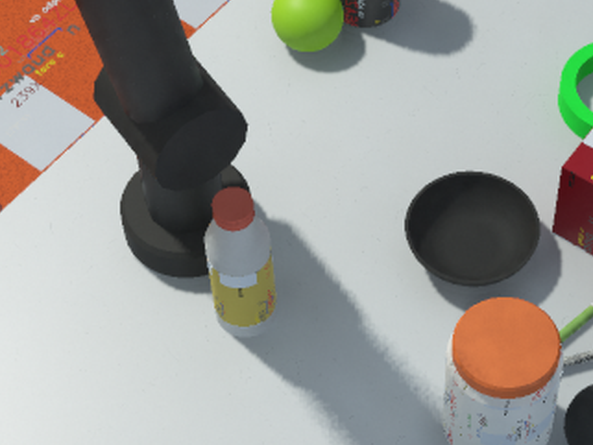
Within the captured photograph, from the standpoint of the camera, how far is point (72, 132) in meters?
2.470

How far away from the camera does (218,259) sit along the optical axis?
1.292 meters

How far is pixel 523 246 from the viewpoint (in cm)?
139.7

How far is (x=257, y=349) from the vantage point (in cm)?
136.8

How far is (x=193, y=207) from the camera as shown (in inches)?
53.72

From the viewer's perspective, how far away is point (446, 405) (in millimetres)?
1278
